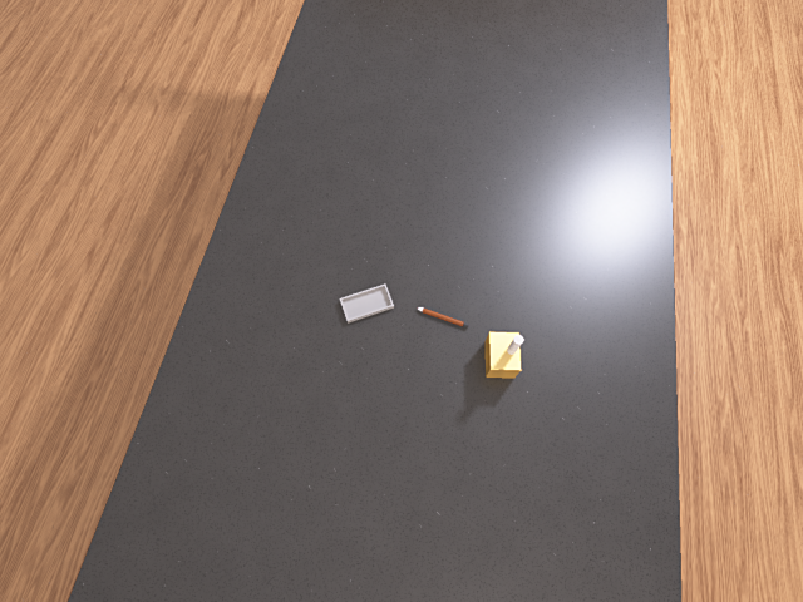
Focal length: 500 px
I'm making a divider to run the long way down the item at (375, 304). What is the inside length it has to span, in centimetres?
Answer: 8.5 cm
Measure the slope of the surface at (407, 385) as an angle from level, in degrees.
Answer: 0 degrees
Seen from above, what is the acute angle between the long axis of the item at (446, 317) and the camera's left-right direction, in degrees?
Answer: 21 degrees
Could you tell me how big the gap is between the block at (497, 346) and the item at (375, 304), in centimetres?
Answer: 18.0 cm
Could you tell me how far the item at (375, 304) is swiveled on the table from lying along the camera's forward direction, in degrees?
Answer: 70 degrees
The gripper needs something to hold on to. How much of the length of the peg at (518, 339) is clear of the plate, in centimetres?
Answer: 5.8 cm
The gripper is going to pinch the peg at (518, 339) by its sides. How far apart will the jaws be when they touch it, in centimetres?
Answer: 1.6 cm
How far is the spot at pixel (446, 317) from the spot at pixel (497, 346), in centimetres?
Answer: 11.7 cm
